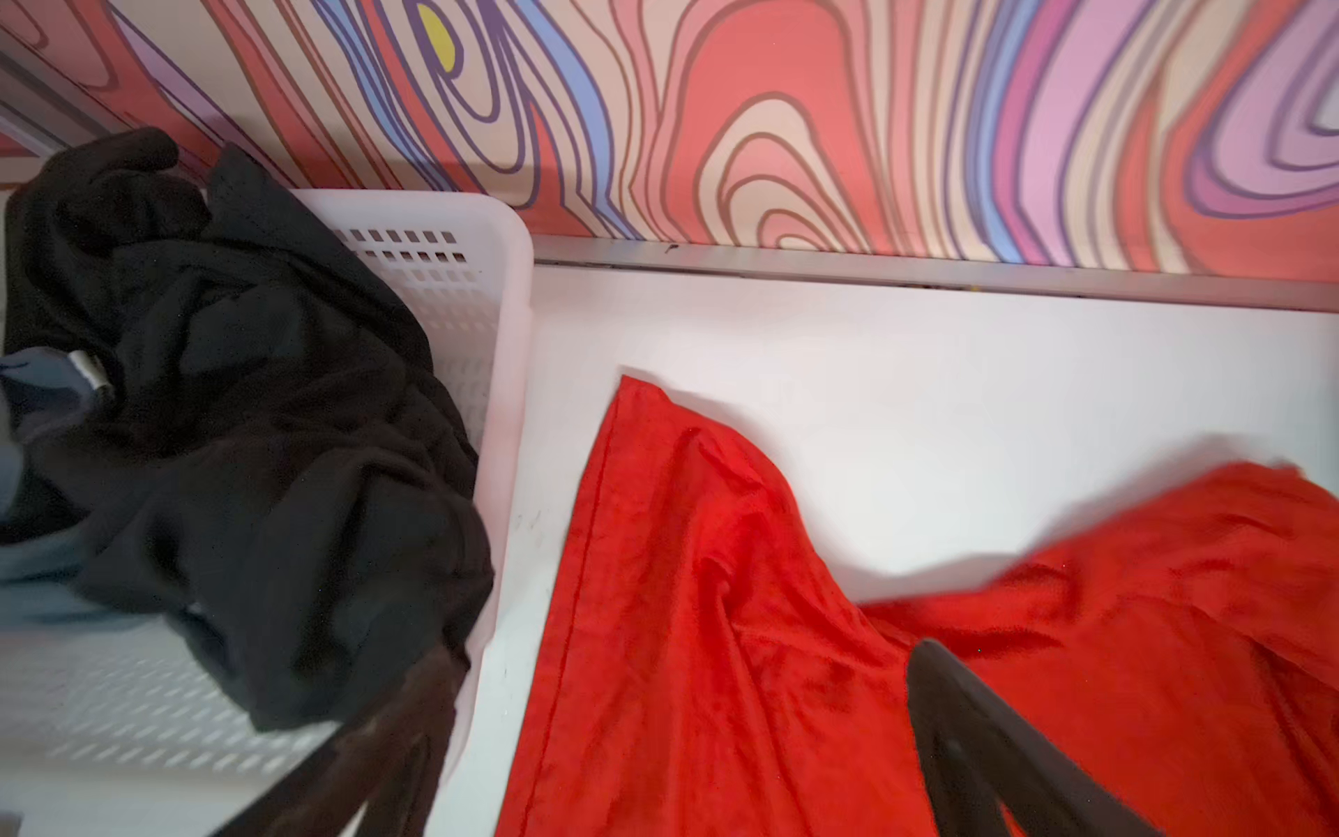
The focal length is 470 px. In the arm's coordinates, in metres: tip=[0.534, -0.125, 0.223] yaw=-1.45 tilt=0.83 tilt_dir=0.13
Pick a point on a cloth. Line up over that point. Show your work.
Cloth: pixel (718, 707)
Where the gripper would land: (671, 629)
Error right in the image ≈ 0.028 m
Error up in the image ≈ -0.039 m
Image right, in the arm's axes = (cos(yaw), sin(yaw)) = (cos(-1.45), sin(-1.45)) = (0.121, -0.993)
Image up, in the arm's axes = (-sin(yaw), cos(yaw)) = (0.993, 0.121)
Move = error right · image right + error up · image up = 0.028 · (0.121, -0.993) + (-0.039) · (0.993, 0.121) = (-0.035, -0.033) m
Goal = tip + move = (0.534, -0.125) + (-0.035, -0.033) = (0.499, -0.158) m
Distance to move = √((-0.035)² + (-0.033)²) = 0.048 m
Lined up to begin with (within 0.02 m)? 0.048 ≥ 0.02, so no
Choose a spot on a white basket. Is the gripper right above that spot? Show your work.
White basket: pixel (132, 751)
Where the gripper would land: (671, 629)
Error right in the image ≈ -0.225 m
Error up in the image ≈ -0.039 m
Image right, in the arm's axes = (cos(yaw), sin(yaw)) = (cos(-1.45), sin(-1.45)) = (0.121, -0.993)
Image up, in the arm's axes = (-sin(yaw), cos(yaw)) = (0.993, 0.121)
Move = error right · image right + error up · image up = -0.225 · (0.121, -0.993) + (-0.039) · (0.993, 0.121) = (-0.066, 0.219) m
Goal = tip + move = (0.534, -0.125) + (-0.066, 0.219) = (0.468, 0.094) m
Distance to move = √((-0.066)² + 0.219²) = 0.229 m
Lined up (within 0.02 m)? 0.229 ≥ 0.02, so no
